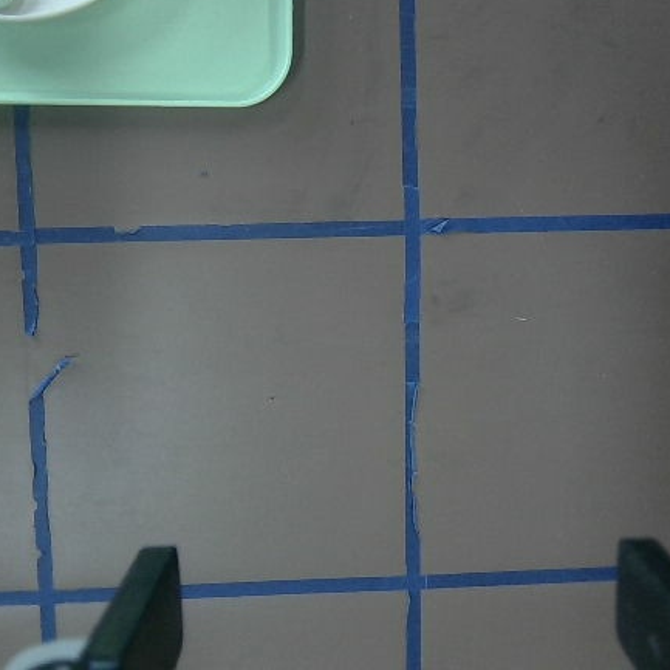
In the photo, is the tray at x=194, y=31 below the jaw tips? no
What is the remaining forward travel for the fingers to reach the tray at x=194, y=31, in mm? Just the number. 309
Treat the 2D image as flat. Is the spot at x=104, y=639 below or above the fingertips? below
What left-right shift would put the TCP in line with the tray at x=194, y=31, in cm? 10.6 to the left
